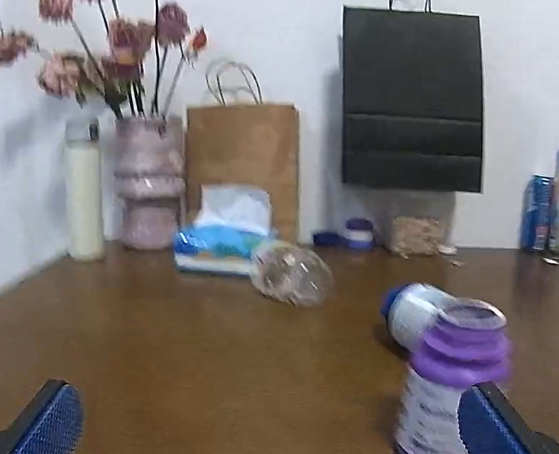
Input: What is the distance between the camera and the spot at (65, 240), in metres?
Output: 0.886
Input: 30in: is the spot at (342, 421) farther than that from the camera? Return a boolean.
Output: false
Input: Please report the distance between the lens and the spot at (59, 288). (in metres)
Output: 0.546
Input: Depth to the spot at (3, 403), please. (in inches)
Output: 11.0
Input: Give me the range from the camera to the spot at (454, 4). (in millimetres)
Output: 798
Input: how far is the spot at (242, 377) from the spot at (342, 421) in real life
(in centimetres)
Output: 9.7
